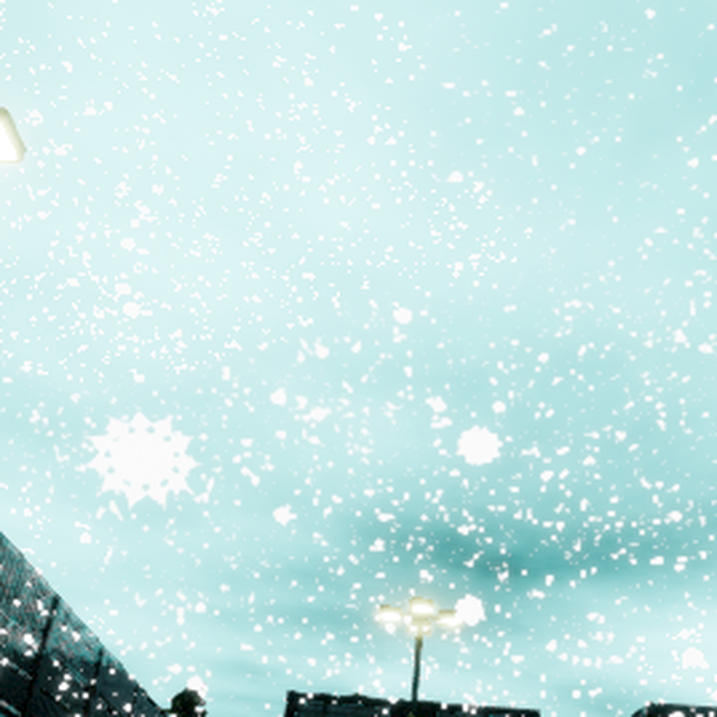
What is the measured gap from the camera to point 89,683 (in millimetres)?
46728

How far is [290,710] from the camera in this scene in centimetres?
3502

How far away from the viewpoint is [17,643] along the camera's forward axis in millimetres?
38429

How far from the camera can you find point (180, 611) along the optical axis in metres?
15.4

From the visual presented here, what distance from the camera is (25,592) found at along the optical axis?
38882 mm

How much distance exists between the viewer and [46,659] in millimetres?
40704

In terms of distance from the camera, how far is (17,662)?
38.5m
